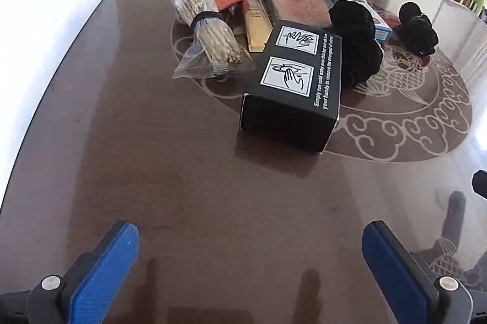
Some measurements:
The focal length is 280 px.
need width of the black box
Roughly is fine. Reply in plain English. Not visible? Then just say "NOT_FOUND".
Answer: Close to 6 centimetres.
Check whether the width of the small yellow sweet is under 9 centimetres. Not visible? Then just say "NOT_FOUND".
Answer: NOT_FOUND
